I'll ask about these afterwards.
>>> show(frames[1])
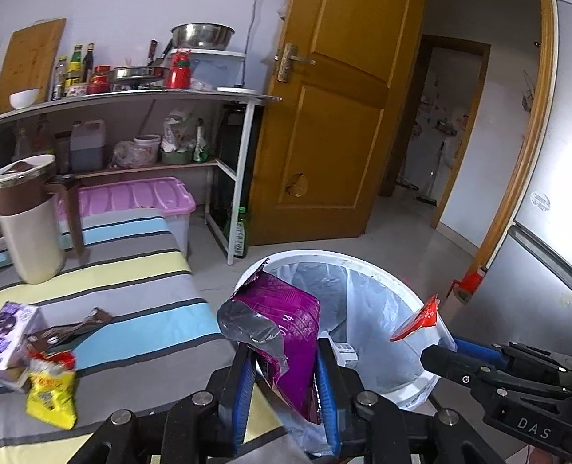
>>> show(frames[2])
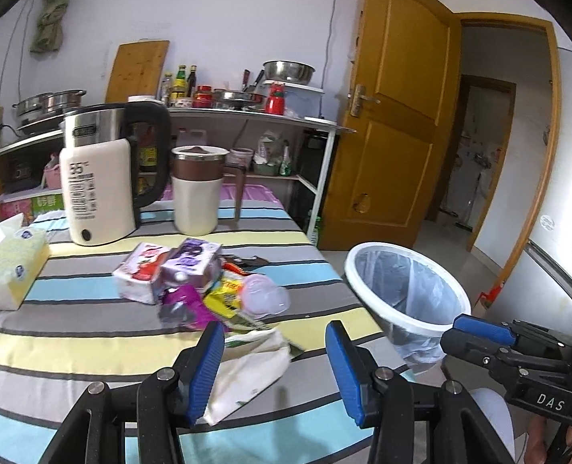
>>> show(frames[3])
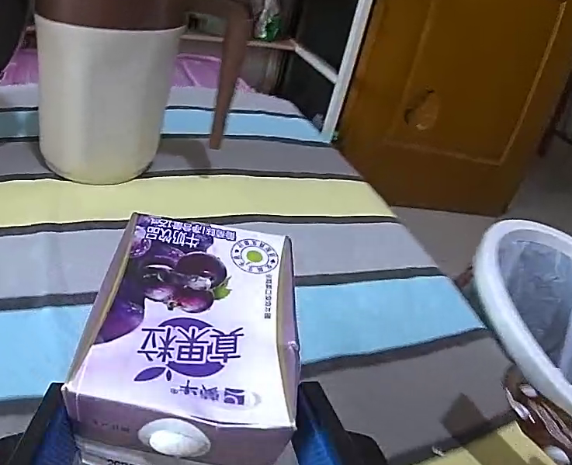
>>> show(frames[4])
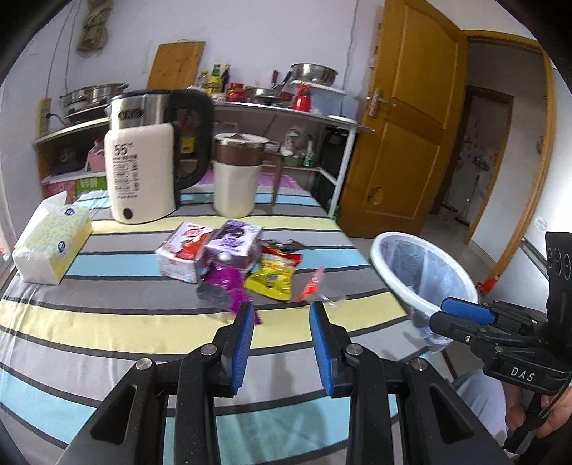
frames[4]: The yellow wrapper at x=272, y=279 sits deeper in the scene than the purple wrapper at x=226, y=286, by 2.3 inches.
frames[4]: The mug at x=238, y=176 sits 12.9 inches from the camera.
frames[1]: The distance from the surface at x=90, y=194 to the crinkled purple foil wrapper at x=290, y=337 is 44.0 inches.
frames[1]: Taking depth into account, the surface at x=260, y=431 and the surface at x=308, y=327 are 4.6 inches apart.
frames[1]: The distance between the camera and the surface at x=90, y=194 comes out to 34.4 inches.
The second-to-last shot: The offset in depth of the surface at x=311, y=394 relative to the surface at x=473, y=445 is -3.0 inches.
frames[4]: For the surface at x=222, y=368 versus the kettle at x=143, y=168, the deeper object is the kettle at x=143, y=168.
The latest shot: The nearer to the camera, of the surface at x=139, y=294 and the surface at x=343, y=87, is the surface at x=139, y=294.
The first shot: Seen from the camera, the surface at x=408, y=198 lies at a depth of 124.1 inches.
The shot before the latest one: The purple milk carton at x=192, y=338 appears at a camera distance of 4.3 inches.
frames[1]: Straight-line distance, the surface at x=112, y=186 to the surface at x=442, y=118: 142.2 inches.
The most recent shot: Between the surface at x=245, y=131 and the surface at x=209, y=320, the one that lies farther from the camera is the surface at x=245, y=131.
